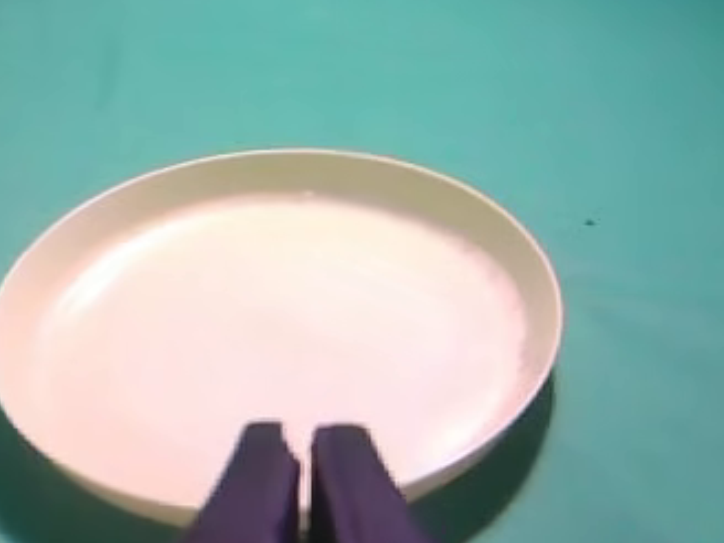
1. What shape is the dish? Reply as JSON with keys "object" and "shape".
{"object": "dish", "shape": "round"}
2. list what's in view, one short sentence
A pale round dish, a teal-green surface, a small dark speck and two dark gripper fingers are in view.
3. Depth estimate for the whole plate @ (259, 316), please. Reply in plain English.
Relative to the camera, the whole plate @ (259, 316) sits at a depth of 14.7 in.
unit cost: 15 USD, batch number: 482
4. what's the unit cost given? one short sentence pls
The unit cost is 15 USD.
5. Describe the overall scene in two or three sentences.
A shallow, pale round dish with a raised rim sits empty on a teal-green surface. Two dark gripper fingers reach in from the bottom edge, in front of the dish. There's a small dark speck on the surface to the right.
